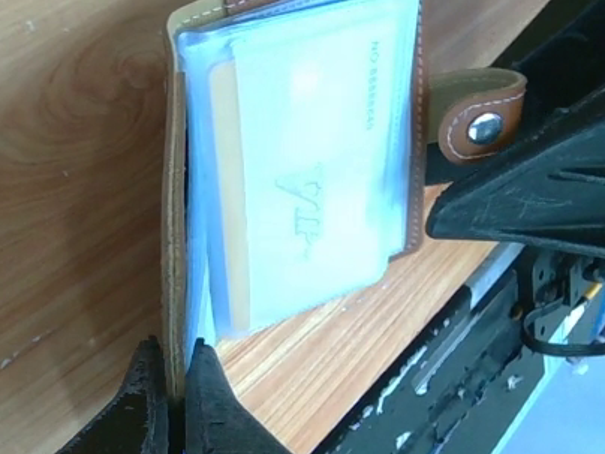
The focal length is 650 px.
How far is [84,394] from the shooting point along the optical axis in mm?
169

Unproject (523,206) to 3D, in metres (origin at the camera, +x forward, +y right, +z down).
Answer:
(0.201, 0.062, -0.005)

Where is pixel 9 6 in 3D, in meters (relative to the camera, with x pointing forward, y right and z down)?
(0.140, -0.066, -0.050)

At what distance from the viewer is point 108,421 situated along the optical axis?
91 mm

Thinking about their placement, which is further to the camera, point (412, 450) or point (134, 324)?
point (412, 450)

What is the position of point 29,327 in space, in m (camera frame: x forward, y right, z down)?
(0.154, -0.069, 0.025)

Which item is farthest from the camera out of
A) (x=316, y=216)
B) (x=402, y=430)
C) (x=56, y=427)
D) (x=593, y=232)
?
(x=402, y=430)

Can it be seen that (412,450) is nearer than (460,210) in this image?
No

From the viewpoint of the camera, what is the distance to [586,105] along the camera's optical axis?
191mm

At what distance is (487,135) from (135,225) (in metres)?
0.10

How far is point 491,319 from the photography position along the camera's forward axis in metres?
0.38

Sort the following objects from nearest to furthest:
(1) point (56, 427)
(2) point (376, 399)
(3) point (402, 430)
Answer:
(1) point (56, 427), (2) point (376, 399), (3) point (402, 430)

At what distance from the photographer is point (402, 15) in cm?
17.6

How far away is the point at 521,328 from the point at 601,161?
22.4cm

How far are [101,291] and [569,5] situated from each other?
16.2cm

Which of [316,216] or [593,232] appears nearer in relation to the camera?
[316,216]

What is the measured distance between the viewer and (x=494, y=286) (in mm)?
378

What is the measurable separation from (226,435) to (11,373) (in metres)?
0.09

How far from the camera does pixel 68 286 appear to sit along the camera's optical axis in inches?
6.34

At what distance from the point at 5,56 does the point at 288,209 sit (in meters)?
0.08

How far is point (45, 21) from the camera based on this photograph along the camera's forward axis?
0.15 metres

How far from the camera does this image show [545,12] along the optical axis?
219mm

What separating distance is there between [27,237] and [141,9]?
6.7 cm
